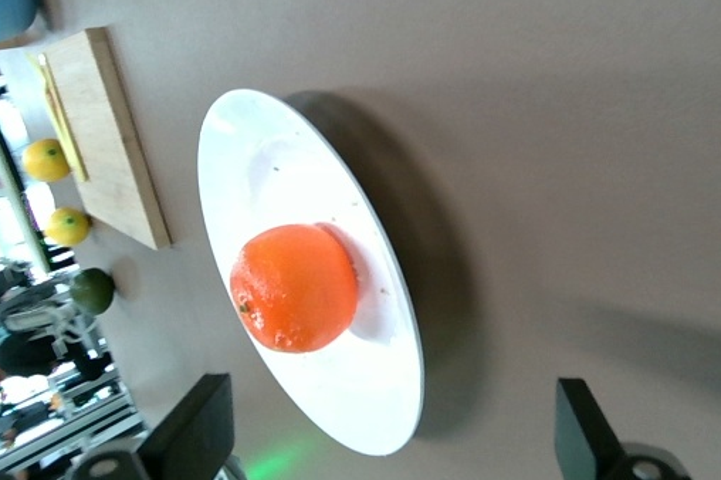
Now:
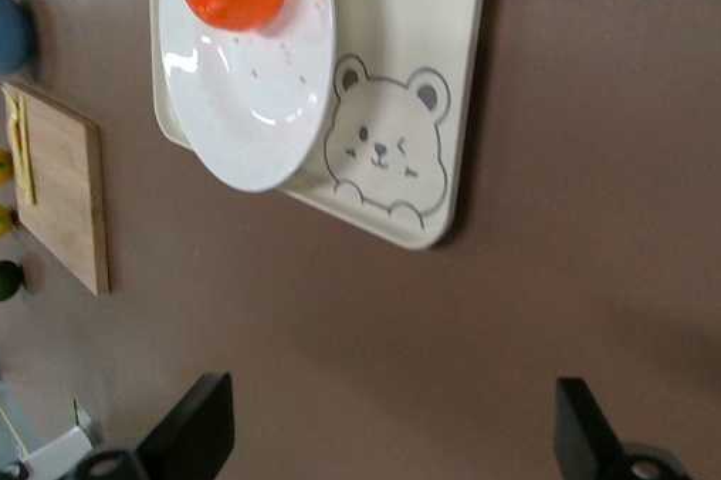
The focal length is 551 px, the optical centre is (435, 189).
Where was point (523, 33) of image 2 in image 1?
out of view
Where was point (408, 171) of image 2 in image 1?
out of view
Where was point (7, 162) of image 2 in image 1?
[57, 148]
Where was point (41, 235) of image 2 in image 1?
[102, 211]
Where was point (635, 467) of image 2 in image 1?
on the gripper
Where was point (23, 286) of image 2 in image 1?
[117, 293]
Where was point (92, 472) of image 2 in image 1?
on the gripper
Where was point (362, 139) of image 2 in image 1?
out of view
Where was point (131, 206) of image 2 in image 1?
[153, 105]
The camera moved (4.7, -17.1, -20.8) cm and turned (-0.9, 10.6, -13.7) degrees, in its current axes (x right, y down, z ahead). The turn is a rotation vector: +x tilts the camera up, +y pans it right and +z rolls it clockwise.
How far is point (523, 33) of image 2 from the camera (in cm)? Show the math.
Match in image 1: out of view, so can't triangulate
Depth ≈ 28.6 cm
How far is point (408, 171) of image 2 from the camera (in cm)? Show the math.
Match in image 1: out of view, so can't triangulate
Depth ≈ 35.0 cm
